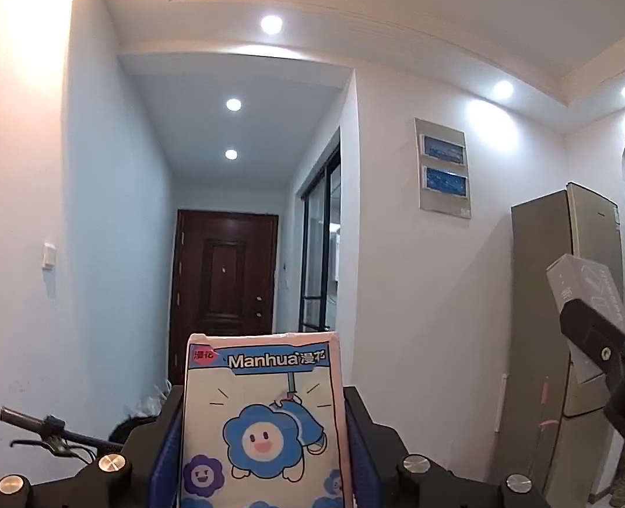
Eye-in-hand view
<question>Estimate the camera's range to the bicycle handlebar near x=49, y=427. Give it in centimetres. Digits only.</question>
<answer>52.0</answer>
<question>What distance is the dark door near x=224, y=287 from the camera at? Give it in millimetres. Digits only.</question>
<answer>4024</answer>
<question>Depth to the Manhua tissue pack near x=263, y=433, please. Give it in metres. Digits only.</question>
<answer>0.090</answer>
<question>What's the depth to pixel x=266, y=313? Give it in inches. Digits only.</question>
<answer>161.2</answer>
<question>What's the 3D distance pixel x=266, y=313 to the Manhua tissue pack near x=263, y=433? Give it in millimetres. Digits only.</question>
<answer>4088</answer>
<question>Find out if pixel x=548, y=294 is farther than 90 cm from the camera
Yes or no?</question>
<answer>Yes</answer>
